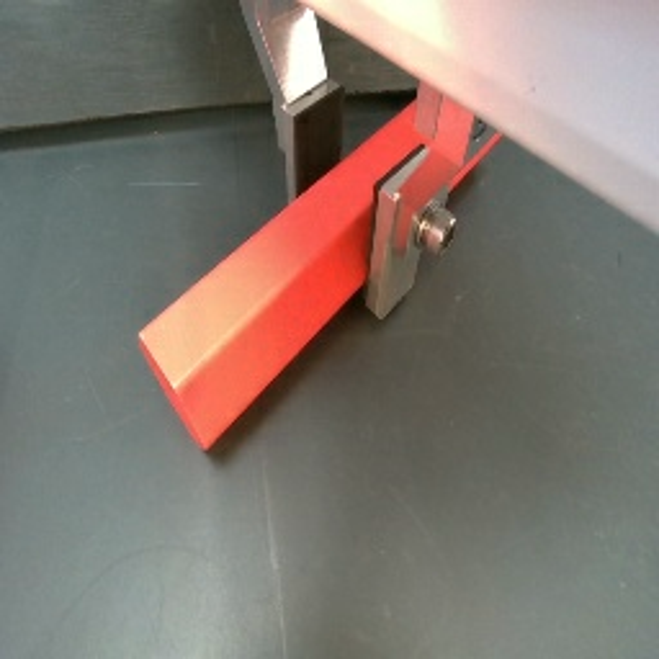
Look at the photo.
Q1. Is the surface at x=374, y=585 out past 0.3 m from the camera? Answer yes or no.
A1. No.

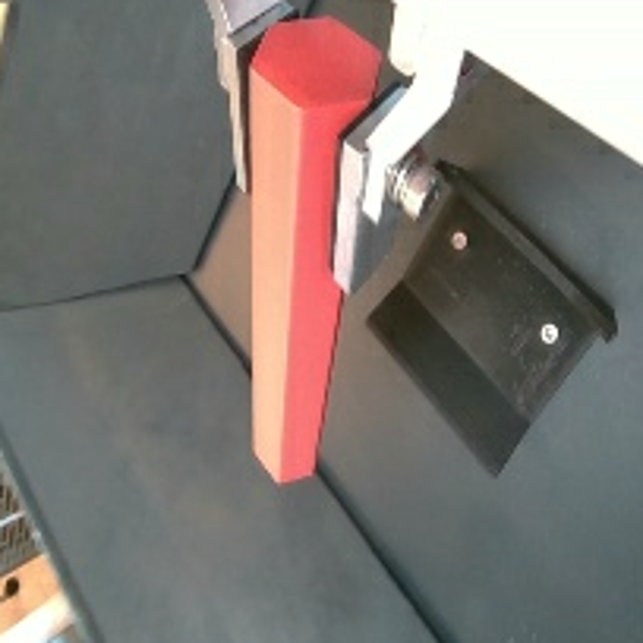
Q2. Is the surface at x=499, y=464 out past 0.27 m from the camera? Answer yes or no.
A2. Yes.

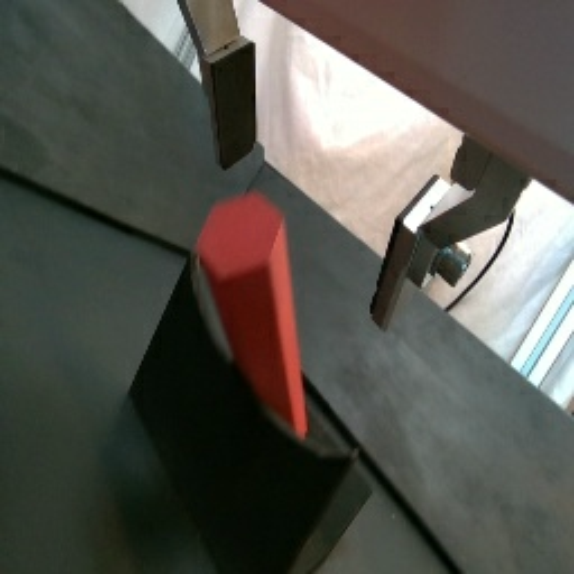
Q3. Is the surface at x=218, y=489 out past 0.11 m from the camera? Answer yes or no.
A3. Yes.

